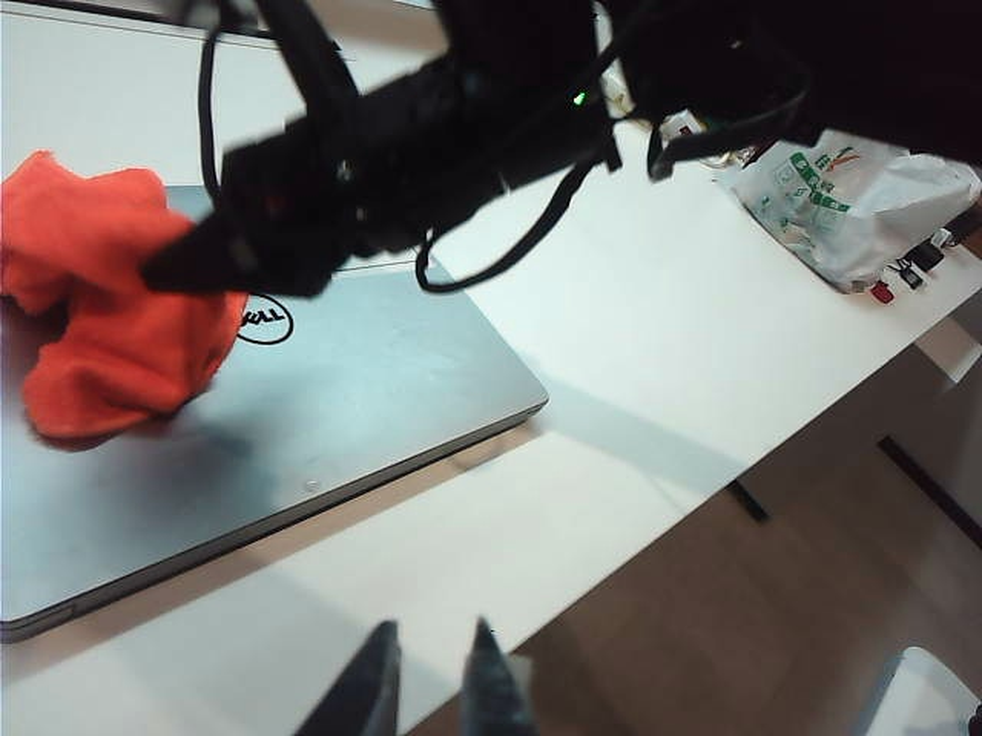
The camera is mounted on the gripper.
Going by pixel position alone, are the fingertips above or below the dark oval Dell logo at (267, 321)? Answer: below
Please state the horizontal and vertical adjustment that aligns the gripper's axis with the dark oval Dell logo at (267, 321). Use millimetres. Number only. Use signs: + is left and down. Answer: [128, 89]
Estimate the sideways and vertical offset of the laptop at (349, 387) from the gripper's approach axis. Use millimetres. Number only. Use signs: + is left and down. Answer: [81, 120]
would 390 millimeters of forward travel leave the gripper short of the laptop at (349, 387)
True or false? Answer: false
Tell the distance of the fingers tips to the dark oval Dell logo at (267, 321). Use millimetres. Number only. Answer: 334
